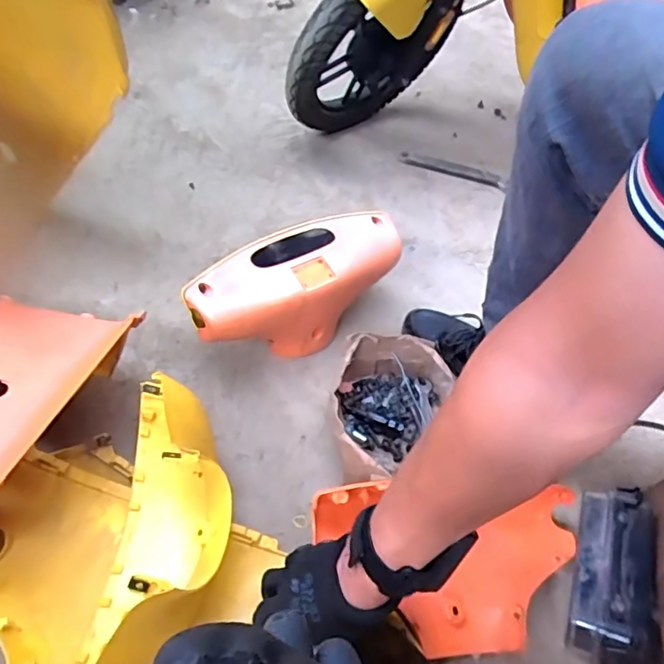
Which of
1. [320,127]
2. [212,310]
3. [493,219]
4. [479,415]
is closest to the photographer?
[479,415]

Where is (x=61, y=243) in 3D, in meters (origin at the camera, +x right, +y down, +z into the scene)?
(-0.464, -0.152, 0.930)

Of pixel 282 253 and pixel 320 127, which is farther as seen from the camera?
pixel 320 127

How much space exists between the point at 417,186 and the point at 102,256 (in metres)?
0.605

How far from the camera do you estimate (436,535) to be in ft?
1.208

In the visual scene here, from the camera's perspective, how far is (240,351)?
0.784 m

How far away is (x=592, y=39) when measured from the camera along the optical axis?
36.7 cm

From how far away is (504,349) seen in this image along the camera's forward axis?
0.973 feet

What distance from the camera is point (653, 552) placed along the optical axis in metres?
0.581

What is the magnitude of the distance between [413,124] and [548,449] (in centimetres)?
105.0

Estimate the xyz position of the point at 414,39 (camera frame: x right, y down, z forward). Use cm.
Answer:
(14.3, -50.8, 94.2)

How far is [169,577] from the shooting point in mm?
542

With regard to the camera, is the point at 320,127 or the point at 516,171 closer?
the point at 516,171

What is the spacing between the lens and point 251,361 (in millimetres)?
770

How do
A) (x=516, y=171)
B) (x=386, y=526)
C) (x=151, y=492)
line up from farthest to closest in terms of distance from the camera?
(x=151, y=492) → (x=516, y=171) → (x=386, y=526)

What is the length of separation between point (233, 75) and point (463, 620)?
1.247 m

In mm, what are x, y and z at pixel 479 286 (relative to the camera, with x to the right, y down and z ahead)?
(245, -75, 903)

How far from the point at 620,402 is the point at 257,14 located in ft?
5.605

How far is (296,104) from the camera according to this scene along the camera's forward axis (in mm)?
1018

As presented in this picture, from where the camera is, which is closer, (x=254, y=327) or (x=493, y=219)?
(x=254, y=327)

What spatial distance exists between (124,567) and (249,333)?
29.5 cm

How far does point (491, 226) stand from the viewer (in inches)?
39.33

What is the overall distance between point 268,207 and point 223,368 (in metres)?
0.383
